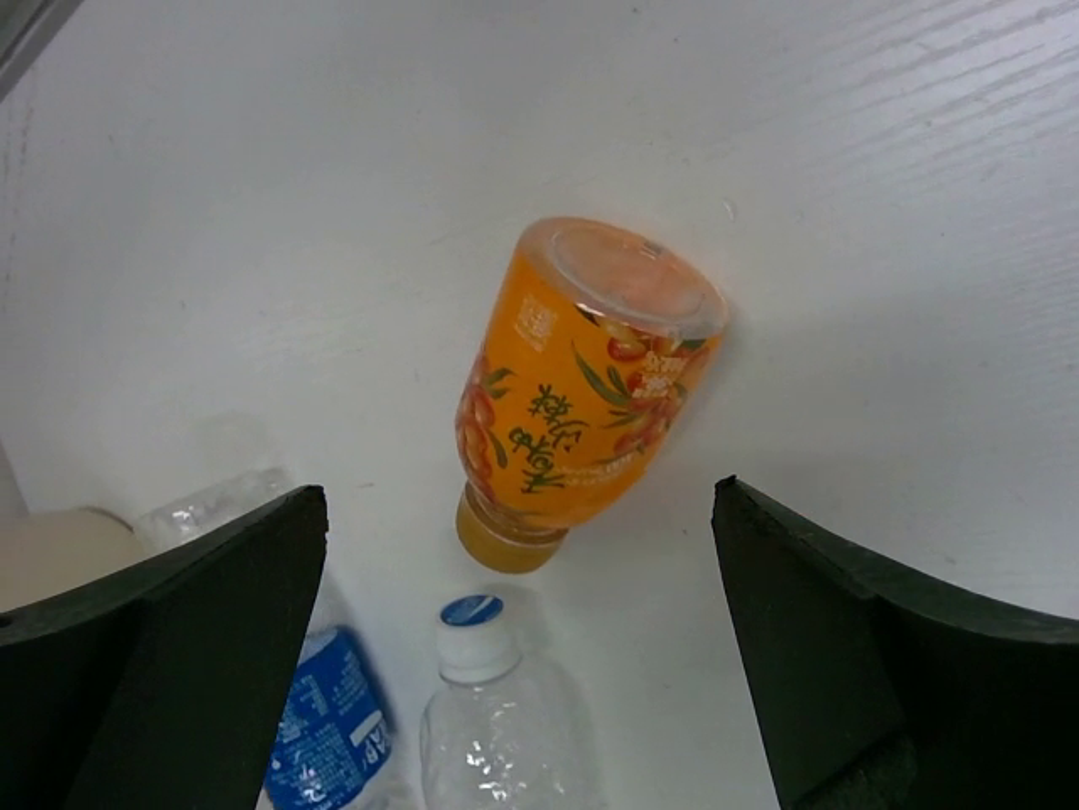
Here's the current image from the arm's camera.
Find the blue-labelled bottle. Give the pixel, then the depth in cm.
324,736, 30.8 cm
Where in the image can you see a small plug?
No small plug in view, so I can't say.
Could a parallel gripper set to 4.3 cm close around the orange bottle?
No.
